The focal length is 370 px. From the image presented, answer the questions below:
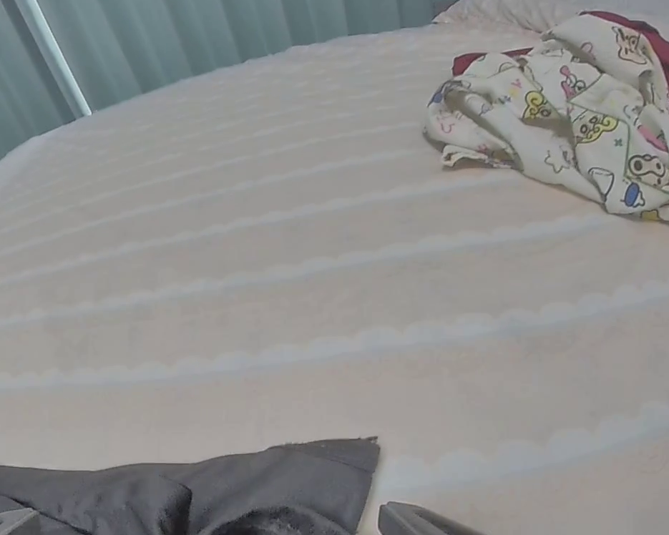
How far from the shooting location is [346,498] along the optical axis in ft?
0.435

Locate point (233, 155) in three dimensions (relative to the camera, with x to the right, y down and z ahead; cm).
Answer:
(-12.0, -14.5, 45.8)

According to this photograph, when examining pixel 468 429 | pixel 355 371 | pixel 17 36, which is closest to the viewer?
pixel 468 429

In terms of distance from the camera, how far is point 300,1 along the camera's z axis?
49.02 inches

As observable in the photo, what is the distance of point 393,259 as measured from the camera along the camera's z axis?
0.270 m

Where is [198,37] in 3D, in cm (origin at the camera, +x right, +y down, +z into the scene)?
(-43.3, -87.1, 122.6)

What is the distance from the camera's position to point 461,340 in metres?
0.214

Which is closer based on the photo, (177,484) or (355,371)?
(177,484)

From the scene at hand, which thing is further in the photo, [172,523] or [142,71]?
[142,71]

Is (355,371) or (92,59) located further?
(92,59)

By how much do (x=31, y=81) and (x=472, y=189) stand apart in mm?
1629

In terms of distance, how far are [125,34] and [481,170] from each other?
1396 mm

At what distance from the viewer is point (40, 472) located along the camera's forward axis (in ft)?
0.470

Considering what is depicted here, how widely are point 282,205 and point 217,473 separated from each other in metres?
0.249

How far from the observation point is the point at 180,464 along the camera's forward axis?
0.155m

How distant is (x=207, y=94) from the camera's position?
2.578 feet

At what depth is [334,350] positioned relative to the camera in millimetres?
214

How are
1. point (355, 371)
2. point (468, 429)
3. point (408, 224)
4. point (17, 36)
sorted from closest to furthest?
point (468, 429) → point (355, 371) → point (408, 224) → point (17, 36)

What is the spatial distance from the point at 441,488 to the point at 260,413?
9.7 cm

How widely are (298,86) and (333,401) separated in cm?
64.4

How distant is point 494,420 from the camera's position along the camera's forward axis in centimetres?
17.6

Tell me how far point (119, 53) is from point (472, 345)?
5.042 ft

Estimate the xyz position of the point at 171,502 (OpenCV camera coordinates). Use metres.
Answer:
(-0.064, 0.101, 0.128)
